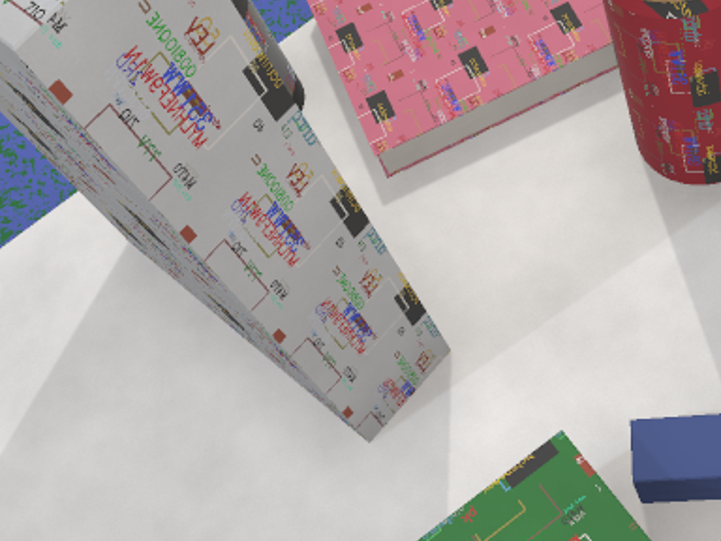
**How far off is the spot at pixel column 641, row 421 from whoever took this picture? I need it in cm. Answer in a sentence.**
The camera sees the spot at pixel column 641, row 421 at a depth of 52.0cm.

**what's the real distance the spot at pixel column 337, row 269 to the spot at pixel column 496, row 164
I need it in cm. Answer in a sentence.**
The estimated distance from the spot at pixel column 496, row 164 to the spot at pixel column 337, row 269 is 17.5cm.

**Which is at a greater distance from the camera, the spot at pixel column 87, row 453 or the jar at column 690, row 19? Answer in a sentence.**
Of the spot at pixel column 87, row 453 and the jar at column 690, row 19, the one with the larger depth is the spot at pixel column 87, row 453.

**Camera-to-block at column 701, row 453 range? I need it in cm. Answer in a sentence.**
From the lens, the block at column 701, row 453 is about 50.5cm away.

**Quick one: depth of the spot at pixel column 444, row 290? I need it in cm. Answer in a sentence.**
The estimated depth of the spot at pixel column 444, row 290 from the camera is 61.8cm.

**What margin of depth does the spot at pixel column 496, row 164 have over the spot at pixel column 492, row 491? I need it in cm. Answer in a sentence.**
The spot at pixel column 496, row 164 sits deeper in the scene than the spot at pixel column 492, row 491, by 14.7cm.

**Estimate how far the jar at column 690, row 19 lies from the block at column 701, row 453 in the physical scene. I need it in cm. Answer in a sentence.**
A straight line from the block at column 701, row 453 to the jar at column 690, row 19 would be 17.8cm long.

